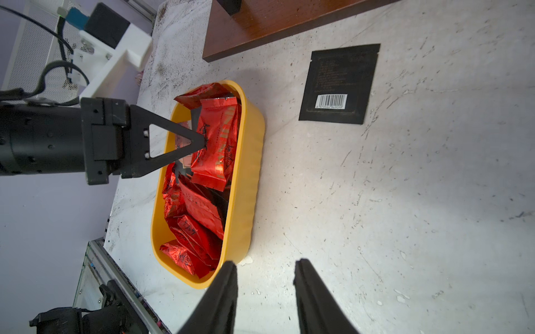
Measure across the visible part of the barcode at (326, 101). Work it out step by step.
Real size ≈ 3.5 cm
Opposite edges: (316, 101), (345, 101)
Size in pixels = 345 − 316 = 29 px
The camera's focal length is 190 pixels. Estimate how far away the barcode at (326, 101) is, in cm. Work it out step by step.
Distance from the camera = focal length × real size ÷ size in pixels = 190 × 3.5 ÷ 29 = 22.9 cm
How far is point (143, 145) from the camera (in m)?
0.183
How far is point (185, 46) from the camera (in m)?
0.453
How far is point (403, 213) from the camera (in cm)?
17.6
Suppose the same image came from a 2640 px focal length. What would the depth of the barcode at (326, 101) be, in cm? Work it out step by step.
Distance from the camera = focal length × real size ÷ size in pixels = 2640 × 3.5 ÷ 29 = 318.6 cm
